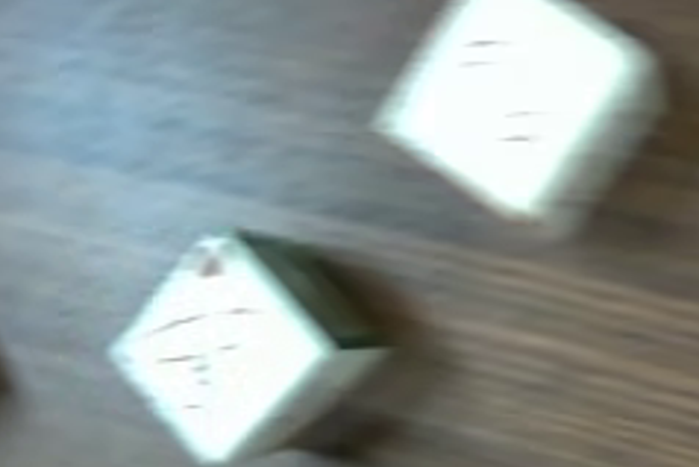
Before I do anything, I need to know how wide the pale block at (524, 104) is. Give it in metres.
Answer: 0.038 metres.
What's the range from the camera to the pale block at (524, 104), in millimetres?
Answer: 147 millimetres.
